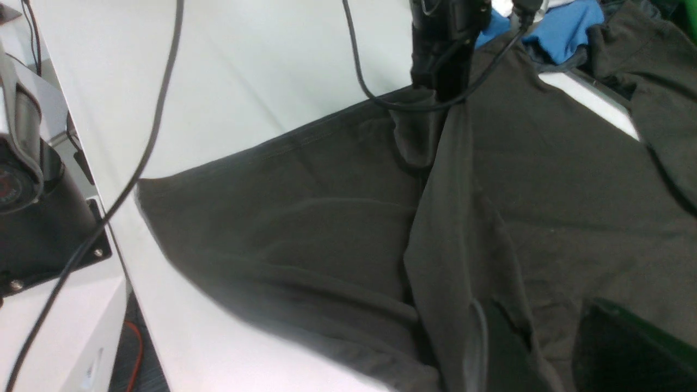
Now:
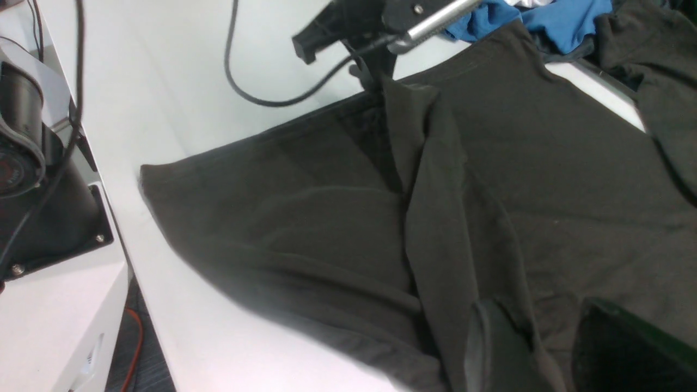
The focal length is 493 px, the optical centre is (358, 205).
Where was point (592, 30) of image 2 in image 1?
[585, 41]
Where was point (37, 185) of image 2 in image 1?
[35, 201]
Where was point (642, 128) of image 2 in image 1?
[636, 136]
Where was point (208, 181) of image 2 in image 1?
[205, 194]
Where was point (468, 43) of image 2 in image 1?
hidden
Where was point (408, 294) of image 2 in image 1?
[405, 304]
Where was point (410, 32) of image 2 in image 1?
moved
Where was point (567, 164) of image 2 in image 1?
[562, 172]
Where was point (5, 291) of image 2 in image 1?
[4, 306]
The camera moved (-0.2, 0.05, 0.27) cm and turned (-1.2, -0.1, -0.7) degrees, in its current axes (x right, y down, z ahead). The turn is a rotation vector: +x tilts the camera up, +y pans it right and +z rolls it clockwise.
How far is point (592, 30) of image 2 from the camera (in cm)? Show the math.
In image 1: (585, 41)
Lens distortion: small
Corrected for the turn = (585, 41) rotated by (1.2, 0.1, 0.7) degrees = (590, 32)
Shift in x = 590 - 592 = -2 px, too small to triangulate
Estimated depth ≈ 61.0 cm
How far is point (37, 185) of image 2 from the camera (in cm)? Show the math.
In image 1: (35, 201)
Lens distortion: small
Corrected for the turn = (35, 201) rotated by (1.2, 0.1, 0.7) degrees = (36, 187)
Shift in y = 187 - 185 = 2 px, too small to triangulate
Estimated depth ≈ 37.8 cm
